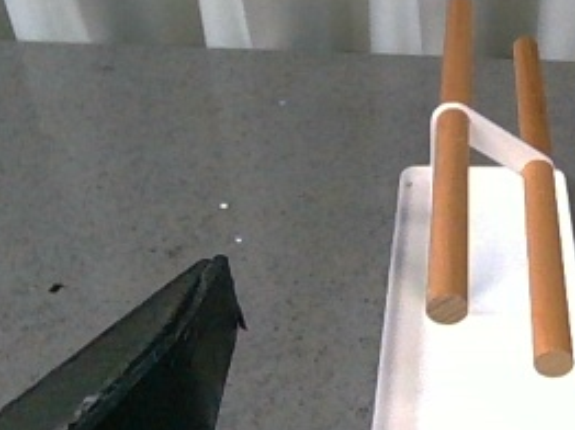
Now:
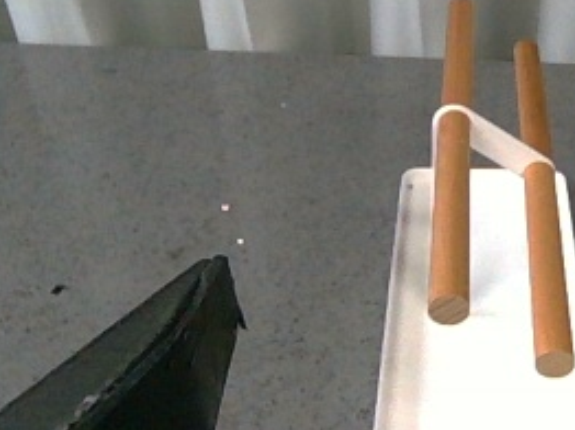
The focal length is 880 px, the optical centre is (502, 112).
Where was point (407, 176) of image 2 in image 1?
[405, 174]
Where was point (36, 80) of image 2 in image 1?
[34, 77]
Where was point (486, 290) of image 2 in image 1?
[484, 289]
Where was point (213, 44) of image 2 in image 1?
[212, 42]
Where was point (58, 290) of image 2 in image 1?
[56, 289]
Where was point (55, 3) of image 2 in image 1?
[53, 1]
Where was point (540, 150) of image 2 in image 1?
[539, 148]
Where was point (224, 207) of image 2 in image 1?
[223, 205]
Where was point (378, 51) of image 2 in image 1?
[377, 49]
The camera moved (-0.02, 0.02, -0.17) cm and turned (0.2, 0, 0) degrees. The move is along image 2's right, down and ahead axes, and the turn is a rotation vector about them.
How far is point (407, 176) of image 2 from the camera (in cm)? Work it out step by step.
Match in image 1: (405, 174)
Lens distortion: small
Without the rotation = (405, 174) rotated by (-0.2, 0, 0) degrees = (405, 177)
Shift in x = 405 - 407 = -2 px, too small to triangulate
Depth: about 58.2 cm
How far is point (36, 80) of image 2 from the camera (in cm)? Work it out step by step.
Match in image 1: (34, 77)
Lens distortion: small
Without the rotation = (34, 77) rotated by (-0.2, 0, 0) degrees = (34, 80)
Shift in x = 34 - 36 = -2 px, too small to triangulate
Depth: about 68.5 cm
